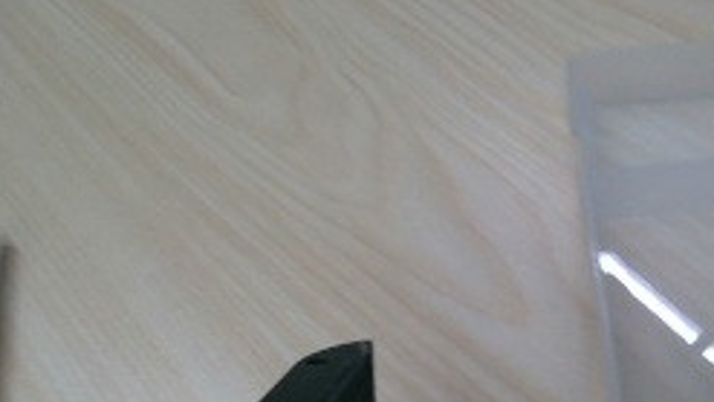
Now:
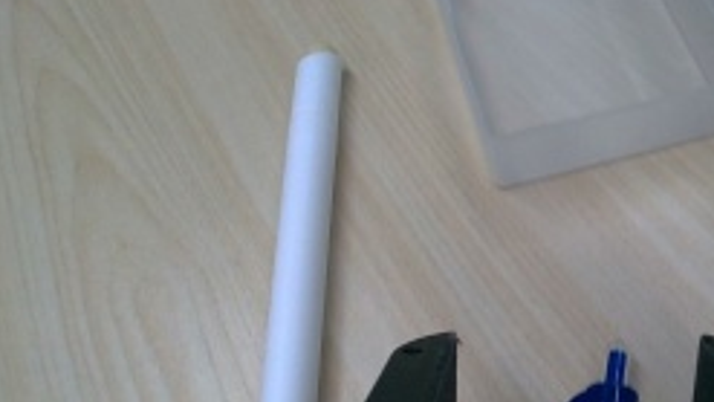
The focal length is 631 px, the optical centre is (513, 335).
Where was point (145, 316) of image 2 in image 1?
out of view
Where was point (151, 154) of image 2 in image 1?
out of view
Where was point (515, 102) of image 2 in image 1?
[179, 253]
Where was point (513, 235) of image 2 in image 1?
[173, 399]
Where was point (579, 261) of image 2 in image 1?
out of view
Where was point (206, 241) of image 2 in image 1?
out of view
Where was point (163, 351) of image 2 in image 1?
out of view
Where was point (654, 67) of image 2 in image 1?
[315, 194]
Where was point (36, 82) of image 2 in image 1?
out of view
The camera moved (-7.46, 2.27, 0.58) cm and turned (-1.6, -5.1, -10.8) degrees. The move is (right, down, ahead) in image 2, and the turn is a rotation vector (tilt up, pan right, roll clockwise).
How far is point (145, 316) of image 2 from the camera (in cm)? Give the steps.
Same point in image 1: out of view, so can't triangulate
Estimated depth ≈ 16.1 cm
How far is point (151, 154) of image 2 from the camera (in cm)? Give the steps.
Same point in image 1: out of view, so can't triangulate
Estimated depth ≈ 18.3 cm
